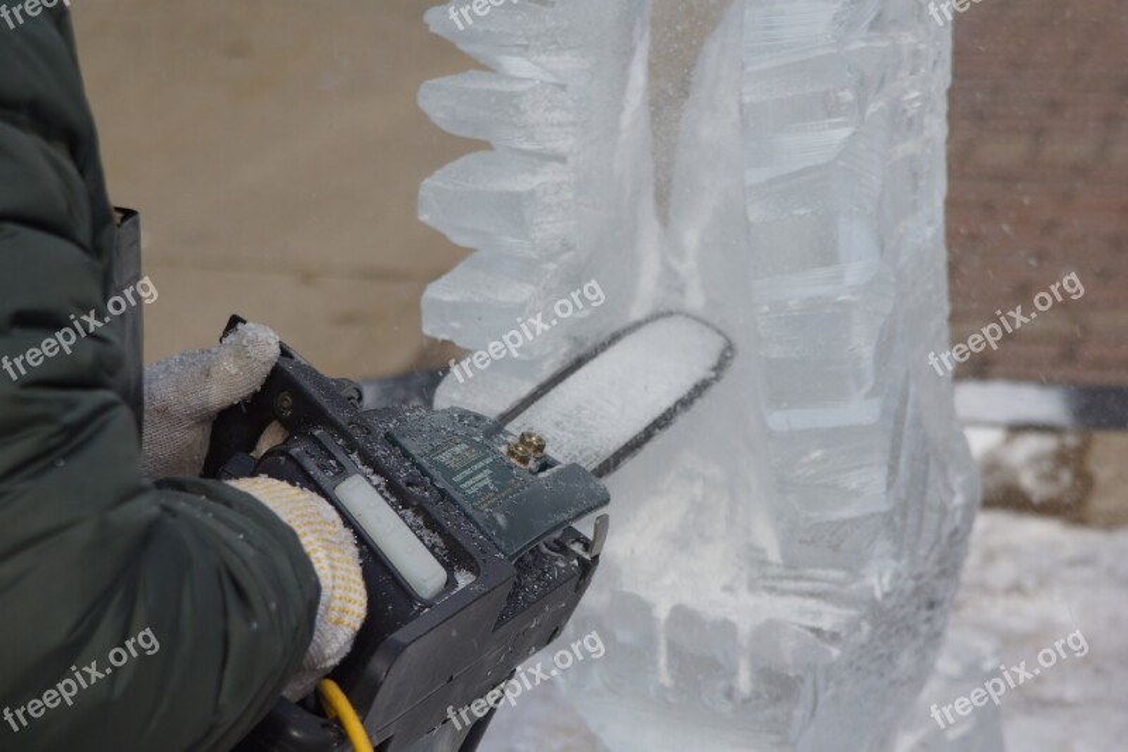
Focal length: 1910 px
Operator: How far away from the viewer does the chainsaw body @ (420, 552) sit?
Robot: 1167 millimetres
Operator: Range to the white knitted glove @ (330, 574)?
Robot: 1122 millimetres
